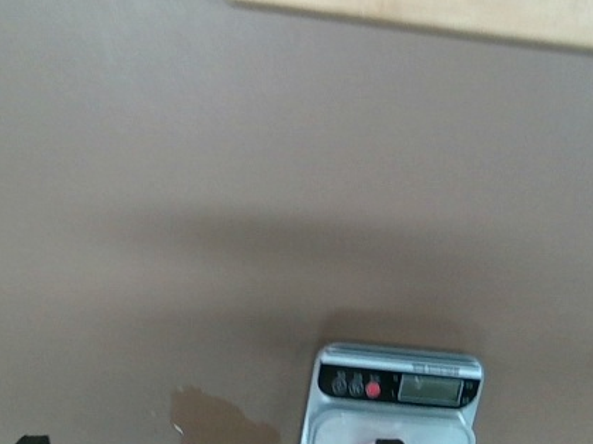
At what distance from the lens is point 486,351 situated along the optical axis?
1.618ft

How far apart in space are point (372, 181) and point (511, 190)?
0.115 meters

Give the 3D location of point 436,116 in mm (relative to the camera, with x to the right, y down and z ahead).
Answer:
(108, -82, 442)

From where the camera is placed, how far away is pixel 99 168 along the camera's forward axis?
0.418 m

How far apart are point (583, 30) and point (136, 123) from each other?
34.2cm

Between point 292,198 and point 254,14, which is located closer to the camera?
point 254,14

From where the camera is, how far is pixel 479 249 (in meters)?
0.471

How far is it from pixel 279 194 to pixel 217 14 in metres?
0.142

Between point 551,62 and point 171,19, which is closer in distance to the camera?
point 171,19

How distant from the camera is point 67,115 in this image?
40.6 centimetres

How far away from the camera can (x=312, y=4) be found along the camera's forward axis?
0.401 m

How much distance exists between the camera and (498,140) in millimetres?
453

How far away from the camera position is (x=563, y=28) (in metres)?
0.428

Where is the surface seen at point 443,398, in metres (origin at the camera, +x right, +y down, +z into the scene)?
(0.125, 0.151, 0.474)

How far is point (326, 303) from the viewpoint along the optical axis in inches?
18.32

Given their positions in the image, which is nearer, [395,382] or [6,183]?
[6,183]

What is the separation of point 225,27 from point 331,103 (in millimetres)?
98

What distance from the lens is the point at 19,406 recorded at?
0.451m

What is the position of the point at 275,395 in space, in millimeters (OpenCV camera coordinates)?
(-19, 153, 478)

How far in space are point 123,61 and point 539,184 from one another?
13.54 inches

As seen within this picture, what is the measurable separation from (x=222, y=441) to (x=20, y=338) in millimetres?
198
